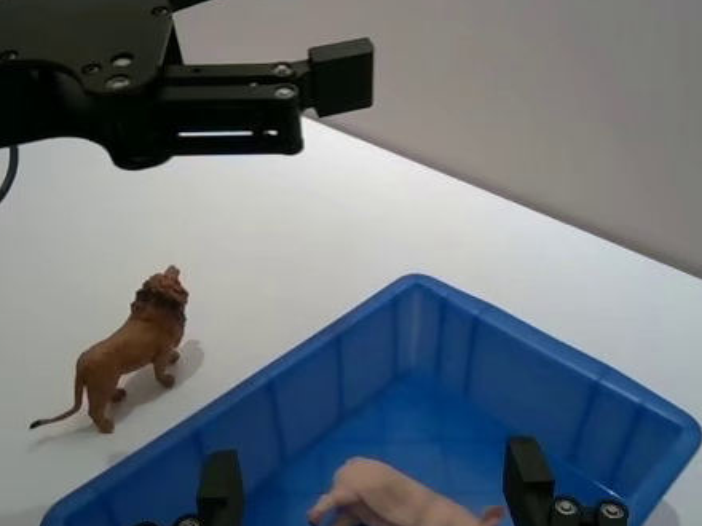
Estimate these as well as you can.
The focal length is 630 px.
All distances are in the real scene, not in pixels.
Checking: how far is pixel (x=592, y=520) from pixel (x=573, y=349)?
Answer: 7.3 inches
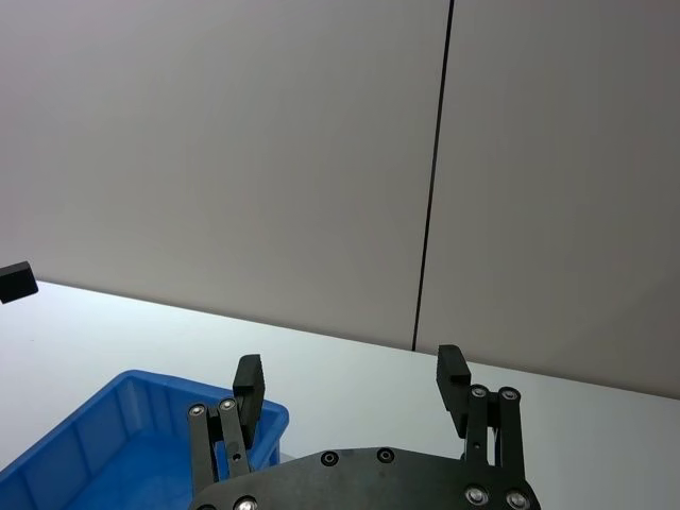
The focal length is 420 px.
Checking: how far is pixel (x=272, y=26) from pixel (x=16, y=288)?
Answer: 15.3 inches
